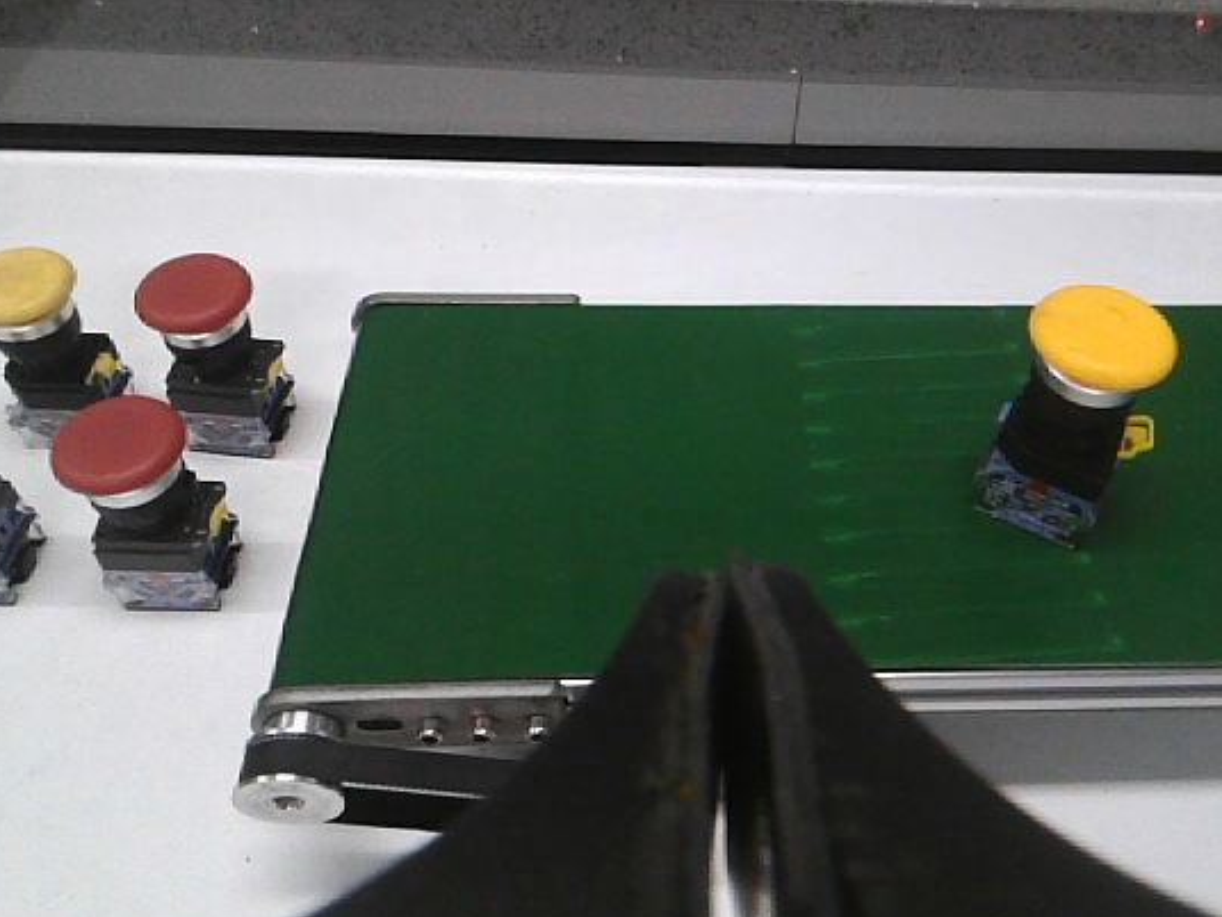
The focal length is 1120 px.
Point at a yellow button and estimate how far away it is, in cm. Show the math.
Pixel: (1104, 338)
Endpoints: (1031, 338), (1175, 338)
Size in the image = 1175 - 1031 = 144 px
True size ≈ 3.9 cm
Distance = focal length × true size / size in the image = 1120 × 3.9 / 144 = 30.3 cm
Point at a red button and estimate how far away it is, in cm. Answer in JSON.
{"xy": [197, 293], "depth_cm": 38.8}
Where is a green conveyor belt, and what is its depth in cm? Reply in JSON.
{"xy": [530, 459], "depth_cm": 35.4}
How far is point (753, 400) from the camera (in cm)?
37.6
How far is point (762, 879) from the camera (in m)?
0.096
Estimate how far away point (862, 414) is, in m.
0.373
